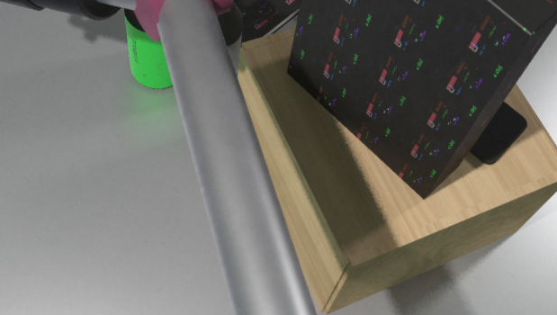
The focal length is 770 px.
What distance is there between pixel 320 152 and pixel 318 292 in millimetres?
165

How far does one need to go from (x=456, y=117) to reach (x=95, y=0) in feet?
1.007

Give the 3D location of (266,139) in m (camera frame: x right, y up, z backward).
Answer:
(-0.012, 0.019, -0.818)

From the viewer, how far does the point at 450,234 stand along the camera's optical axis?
0.761 metres

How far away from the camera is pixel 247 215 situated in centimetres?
45.5

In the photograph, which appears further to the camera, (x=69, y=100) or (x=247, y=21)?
(x=247, y=21)

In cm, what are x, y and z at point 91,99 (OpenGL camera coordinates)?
(-22.3, 6.9, -93.3)

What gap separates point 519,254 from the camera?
897mm

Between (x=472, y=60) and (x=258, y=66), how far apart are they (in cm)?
28.2

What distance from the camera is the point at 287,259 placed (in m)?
0.441

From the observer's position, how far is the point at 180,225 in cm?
87.2

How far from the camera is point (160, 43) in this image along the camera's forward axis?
2.828 ft

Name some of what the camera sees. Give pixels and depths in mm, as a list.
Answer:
- box (419,36): 589 mm

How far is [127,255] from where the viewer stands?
850mm

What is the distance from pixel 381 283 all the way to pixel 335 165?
0.519ft

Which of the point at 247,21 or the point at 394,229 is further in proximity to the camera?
the point at 247,21

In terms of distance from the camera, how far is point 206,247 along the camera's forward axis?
863mm
